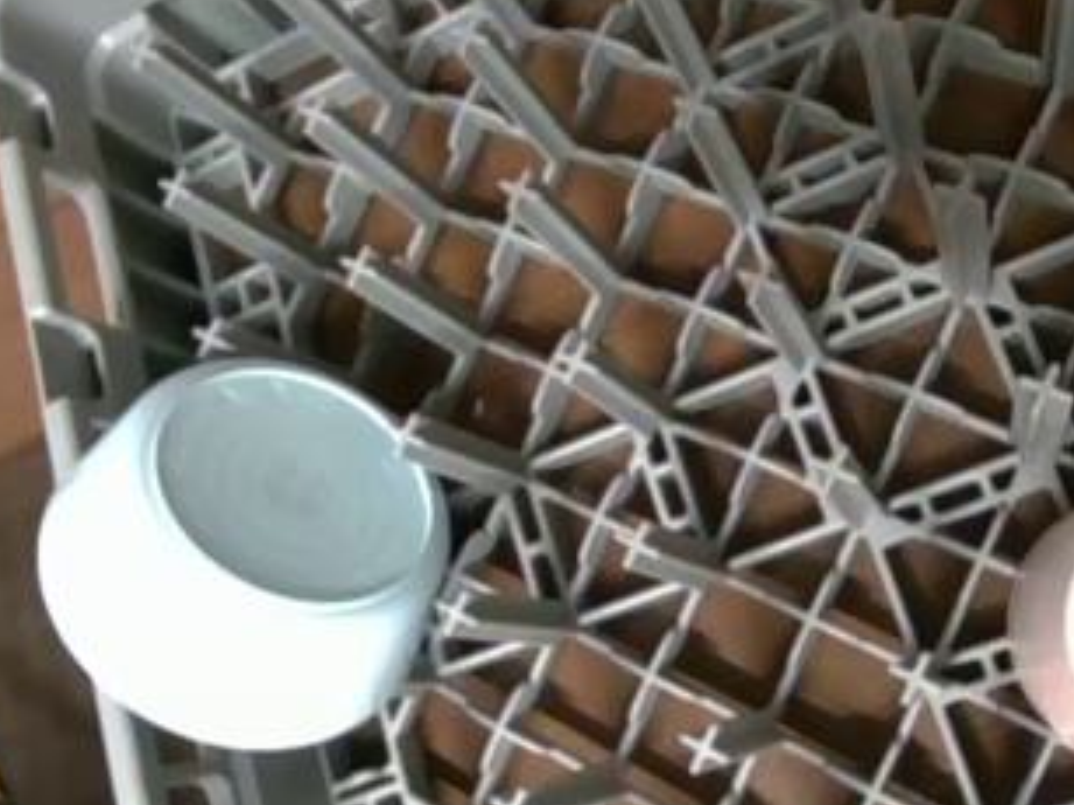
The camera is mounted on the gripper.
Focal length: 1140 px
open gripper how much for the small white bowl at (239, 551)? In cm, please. Roughly 10.8 cm
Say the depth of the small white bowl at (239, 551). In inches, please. Roughly 11.6 in
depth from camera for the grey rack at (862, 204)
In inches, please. Roughly 14.6 in
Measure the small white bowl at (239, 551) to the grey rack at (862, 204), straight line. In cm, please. Roughly 22.2 cm
